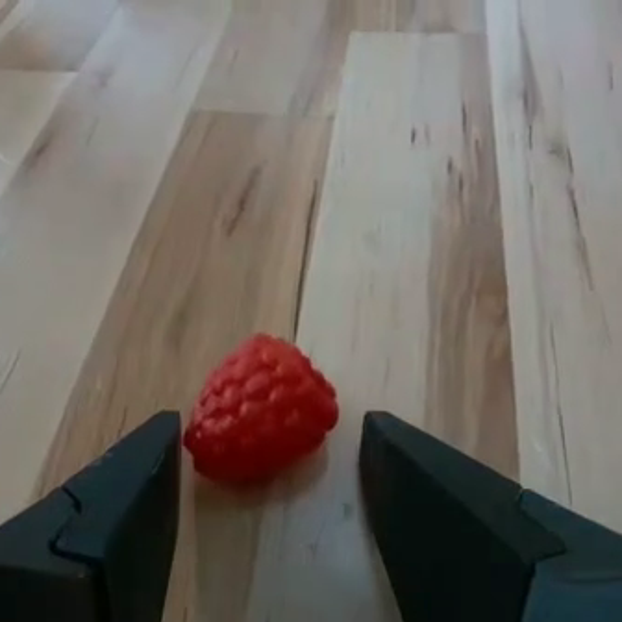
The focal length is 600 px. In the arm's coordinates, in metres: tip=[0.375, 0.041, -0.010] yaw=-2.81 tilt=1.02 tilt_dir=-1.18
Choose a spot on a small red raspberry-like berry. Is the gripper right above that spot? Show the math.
Small red raspberry-like berry: pixel (261, 408)
Going straight down, the gripper lands at: (283, 443)
Offset right in the image ≈ -0.003 m
Offset up in the image ≈ 0.003 m
Image right, in the arm's axes = (cos(yaw), sin(yaw)) = (cos(-2.81), sin(-2.81)) = (-0.946, -0.326)
Image up, in the arm's axes = (-sin(yaw), cos(yaw)) = (0.326, -0.946)
Move = offset right * image right + offset up * image up = -0.003 * (-0.946, -0.326) + 0.003 * (0.326, -0.946) = (0.004, -0.002) m
Target = tip + move = (0.375, 0.041) + (0.004, -0.002) = (0.379, 0.039) m
Distance to move = sqrt(0.004^2 + (-0.002)^2) = 0.004 m
Lined up (within 0.02 m)? 0.004 < 0.02, so yes
